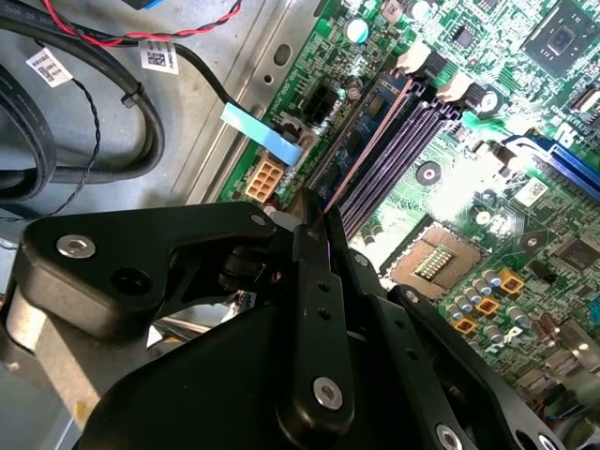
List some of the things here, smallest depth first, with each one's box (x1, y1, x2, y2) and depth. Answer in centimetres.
1. thick black cable: [0, 0, 165, 184]; 12.6 cm
2. thick black cable: [0, 65, 56, 204]; 13.8 cm
3. light blue tape strip: [221, 103, 303, 166]; 14.8 cm
4. thick black cable: [0, 79, 101, 222]; 15.2 cm
5. green motherboard: [220, 0, 600, 398]; 19.2 cm

